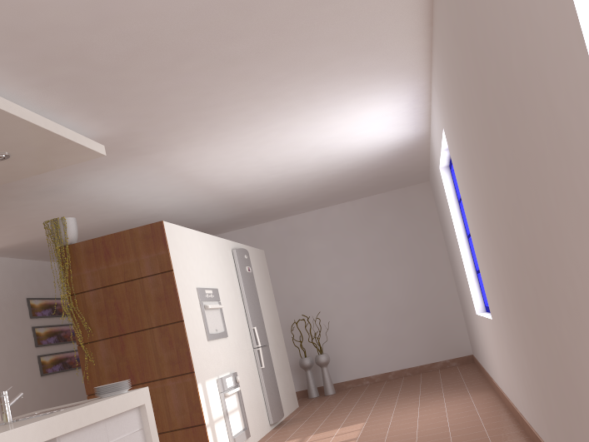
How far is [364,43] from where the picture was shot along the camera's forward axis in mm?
4414

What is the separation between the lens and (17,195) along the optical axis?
235 inches

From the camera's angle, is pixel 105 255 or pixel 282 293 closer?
pixel 105 255

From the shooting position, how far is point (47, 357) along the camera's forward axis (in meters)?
8.89

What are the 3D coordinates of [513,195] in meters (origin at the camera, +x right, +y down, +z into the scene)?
(0.83, -0.10, 2.83)

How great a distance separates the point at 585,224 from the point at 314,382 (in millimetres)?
8329

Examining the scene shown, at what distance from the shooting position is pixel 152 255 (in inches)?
226

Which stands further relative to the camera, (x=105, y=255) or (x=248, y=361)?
(x=248, y=361)

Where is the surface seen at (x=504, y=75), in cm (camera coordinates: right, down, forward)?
(68, -47, 241)

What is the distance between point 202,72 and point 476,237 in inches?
82.4

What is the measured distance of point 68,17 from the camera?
10.7 feet

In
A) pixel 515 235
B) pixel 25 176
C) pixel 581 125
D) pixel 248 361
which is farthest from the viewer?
pixel 248 361

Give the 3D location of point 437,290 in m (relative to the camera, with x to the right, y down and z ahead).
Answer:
(1.93, 0.94, 9.95)

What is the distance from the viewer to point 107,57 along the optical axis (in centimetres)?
377

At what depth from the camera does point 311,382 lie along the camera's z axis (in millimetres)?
9809

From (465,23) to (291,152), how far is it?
147 inches

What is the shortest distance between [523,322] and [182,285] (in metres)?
3.07

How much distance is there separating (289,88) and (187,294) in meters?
1.96

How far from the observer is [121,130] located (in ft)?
16.3

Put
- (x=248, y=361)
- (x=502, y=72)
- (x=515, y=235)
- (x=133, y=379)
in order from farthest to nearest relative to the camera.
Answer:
(x=248, y=361) > (x=133, y=379) > (x=515, y=235) > (x=502, y=72)

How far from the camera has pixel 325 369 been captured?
9715 mm

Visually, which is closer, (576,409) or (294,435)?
(576,409)

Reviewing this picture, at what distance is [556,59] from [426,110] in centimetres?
465
